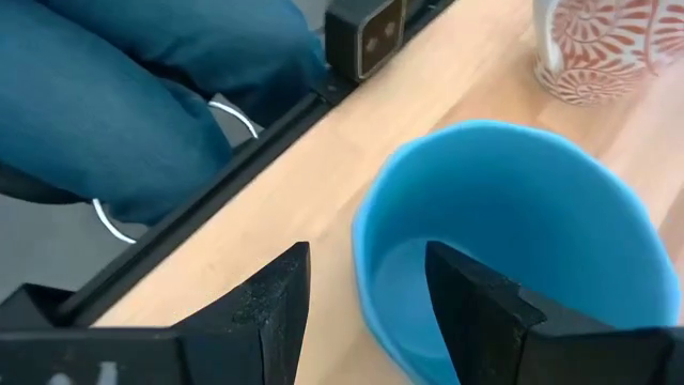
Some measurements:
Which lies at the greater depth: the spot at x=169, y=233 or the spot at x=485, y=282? spot at x=169, y=233
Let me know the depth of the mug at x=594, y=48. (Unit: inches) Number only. 7.8
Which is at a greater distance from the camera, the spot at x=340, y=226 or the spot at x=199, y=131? spot at x=199, y=131
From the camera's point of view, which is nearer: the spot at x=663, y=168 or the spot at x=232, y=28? spot at x=663, y=168
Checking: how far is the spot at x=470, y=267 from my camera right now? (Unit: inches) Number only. 3.3
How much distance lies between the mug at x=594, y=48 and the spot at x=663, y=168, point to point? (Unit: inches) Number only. 3.3
